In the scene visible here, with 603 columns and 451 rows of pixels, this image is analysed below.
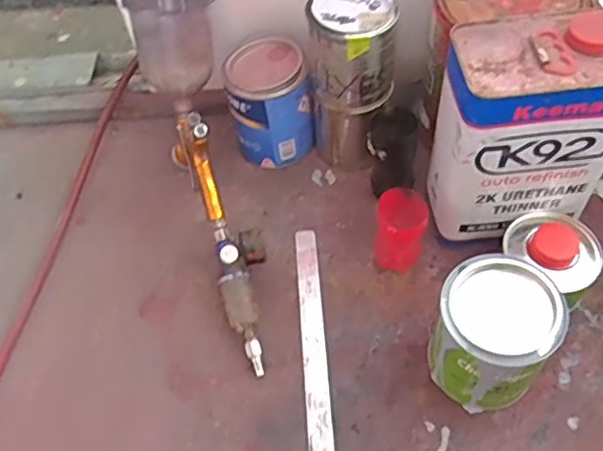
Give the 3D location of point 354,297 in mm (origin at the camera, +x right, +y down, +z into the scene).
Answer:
(61, 85, 689)

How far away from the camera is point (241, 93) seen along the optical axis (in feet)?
2.37

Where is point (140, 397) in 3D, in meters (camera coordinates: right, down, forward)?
(-0.172, 0.184, 0.633)

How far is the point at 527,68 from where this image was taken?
1.762 ft

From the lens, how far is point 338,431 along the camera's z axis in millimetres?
609

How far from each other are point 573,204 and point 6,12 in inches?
40.00

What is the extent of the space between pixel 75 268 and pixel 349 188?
0.37 meters

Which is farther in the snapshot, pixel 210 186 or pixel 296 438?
pixel 210 186

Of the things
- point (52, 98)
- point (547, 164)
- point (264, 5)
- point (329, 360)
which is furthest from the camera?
point (52, 98)

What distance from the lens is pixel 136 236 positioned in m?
0.77

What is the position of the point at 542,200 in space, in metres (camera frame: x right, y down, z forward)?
(0.263, -0.027, 0.643)

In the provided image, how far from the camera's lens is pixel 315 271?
715 mm

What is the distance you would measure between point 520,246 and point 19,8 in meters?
0.97

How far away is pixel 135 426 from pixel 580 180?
0.54 metres

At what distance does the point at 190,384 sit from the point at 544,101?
1.495 feet

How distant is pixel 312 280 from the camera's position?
707mm

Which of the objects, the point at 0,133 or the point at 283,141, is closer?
the point at 283,141

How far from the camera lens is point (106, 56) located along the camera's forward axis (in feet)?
3.10

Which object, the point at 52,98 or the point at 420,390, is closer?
the point at 420,390

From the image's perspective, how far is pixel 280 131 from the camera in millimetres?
762

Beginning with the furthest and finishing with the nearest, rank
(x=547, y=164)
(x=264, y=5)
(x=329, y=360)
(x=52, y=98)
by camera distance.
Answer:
(x=52, y=98), (x=264, y=5), (x=329, y=360), (x=547, y=164)

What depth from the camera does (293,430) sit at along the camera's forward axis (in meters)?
0.61

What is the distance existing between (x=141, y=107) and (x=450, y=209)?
18.83 inches
